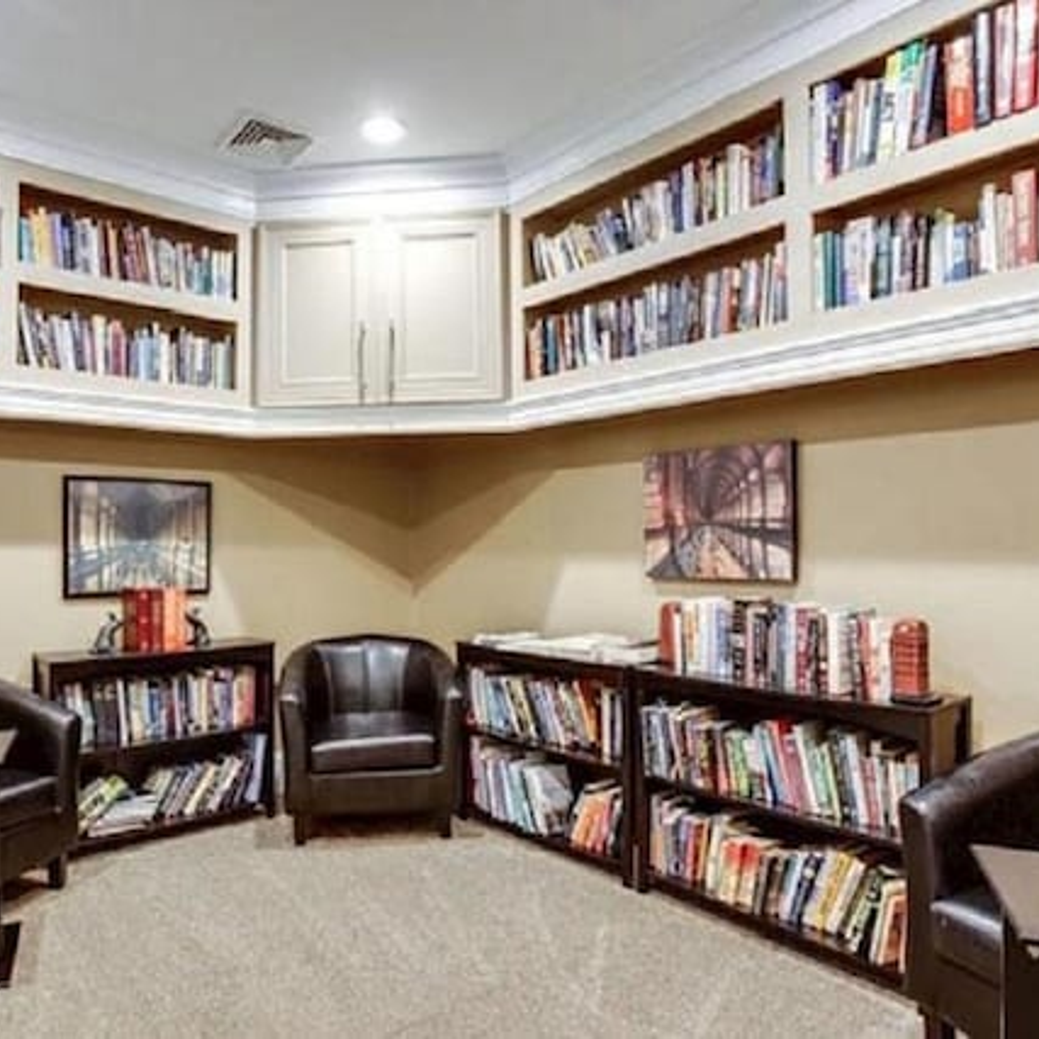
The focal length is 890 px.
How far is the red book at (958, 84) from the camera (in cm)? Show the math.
Edge pixels: (958, 35), (960, 132)
Actual size ≈ 27.0 cm
Size in the image = sqrt((960 - 958)^2 + (132 - 35)^2) = 97 px
Distance = focal length * actual size / size in the image = 890 * 27.0 / 97 = 247.7 cm
